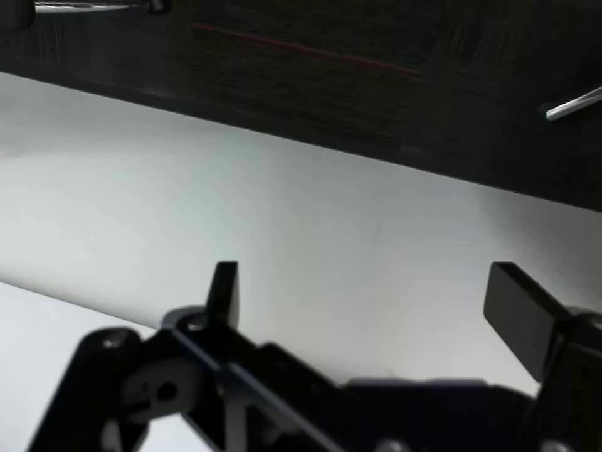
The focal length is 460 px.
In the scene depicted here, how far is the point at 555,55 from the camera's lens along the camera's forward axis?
1.136m

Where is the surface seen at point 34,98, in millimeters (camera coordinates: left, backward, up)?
(657, -1100, 314)

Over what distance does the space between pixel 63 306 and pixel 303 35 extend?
900 millimetres

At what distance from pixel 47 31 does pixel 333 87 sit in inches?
33.49

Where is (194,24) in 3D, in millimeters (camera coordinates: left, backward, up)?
(289, -1230, 545)

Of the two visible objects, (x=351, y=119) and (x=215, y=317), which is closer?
(x=215, y=317)

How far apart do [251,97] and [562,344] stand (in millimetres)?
1260

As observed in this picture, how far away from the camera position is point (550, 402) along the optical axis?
8.5cm

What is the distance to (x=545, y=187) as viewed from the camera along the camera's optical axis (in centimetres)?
126.8

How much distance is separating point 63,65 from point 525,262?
1.336 meters

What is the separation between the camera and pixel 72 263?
693 millimetres

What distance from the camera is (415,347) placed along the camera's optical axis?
0.674 metres

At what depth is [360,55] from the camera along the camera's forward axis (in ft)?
3.930

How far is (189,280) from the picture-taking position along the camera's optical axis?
701 mm

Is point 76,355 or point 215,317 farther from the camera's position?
point 215,317

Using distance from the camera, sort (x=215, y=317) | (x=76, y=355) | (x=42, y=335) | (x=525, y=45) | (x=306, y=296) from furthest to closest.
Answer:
(x=525, y=45) > (x=306, y=296) > (x=42, y=335) > (x=215, y=317) > (x=76, y=355)

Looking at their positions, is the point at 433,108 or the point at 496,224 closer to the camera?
the point at 496,224

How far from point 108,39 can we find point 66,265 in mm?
864

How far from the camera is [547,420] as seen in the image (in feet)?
0.258

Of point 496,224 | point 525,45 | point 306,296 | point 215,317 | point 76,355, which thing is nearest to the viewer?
point 76,355

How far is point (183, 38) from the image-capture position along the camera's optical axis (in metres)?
1.251

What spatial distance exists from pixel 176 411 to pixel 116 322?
560mm

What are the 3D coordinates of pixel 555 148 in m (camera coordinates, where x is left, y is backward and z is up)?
(-0.652, -1.225, 0.199)
